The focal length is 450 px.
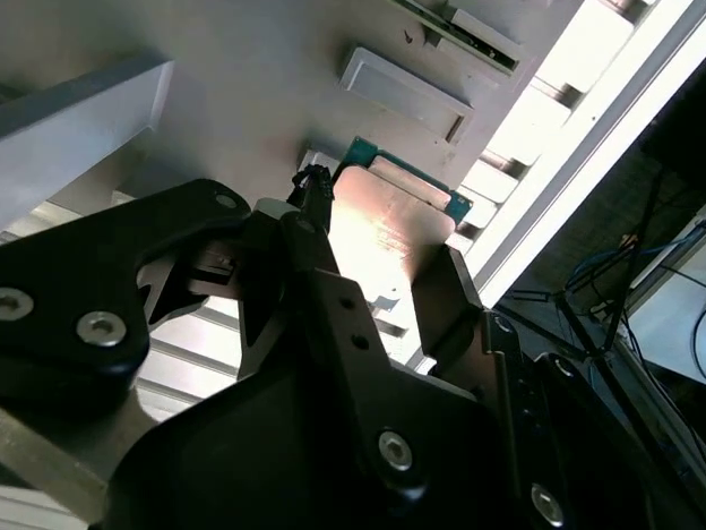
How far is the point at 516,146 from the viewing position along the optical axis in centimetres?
21.7

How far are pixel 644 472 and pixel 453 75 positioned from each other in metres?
0.16

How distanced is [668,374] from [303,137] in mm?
1600

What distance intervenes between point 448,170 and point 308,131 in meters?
0.07

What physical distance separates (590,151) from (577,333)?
955 mm

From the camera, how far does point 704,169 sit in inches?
36.07

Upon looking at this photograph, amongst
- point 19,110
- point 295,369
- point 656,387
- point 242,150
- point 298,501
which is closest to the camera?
point 298,501

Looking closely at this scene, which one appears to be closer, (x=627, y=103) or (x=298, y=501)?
(x=298, y=501)

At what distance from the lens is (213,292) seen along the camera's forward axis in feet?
0.36

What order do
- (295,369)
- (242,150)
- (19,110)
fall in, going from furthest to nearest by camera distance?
(242,150), (19,110), (295,369)

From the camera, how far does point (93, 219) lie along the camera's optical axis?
0.279 feet

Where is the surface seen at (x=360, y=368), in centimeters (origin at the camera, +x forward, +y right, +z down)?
(7.6, 0.1, 1.7)

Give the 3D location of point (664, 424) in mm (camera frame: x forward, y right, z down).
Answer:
(994, 692, 353)

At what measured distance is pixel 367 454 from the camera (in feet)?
0.20

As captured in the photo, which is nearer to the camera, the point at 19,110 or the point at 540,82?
the point at 19,110

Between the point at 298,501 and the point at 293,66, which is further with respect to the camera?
the point at 293,66

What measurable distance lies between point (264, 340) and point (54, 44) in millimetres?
175

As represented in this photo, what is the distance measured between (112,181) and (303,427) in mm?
198

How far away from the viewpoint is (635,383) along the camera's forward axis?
1017mm

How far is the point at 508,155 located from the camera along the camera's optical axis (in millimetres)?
220

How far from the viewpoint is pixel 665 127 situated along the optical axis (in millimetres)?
1024

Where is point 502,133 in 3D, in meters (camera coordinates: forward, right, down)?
(0.213, 0.071, -0.063)

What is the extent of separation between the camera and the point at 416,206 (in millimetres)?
149
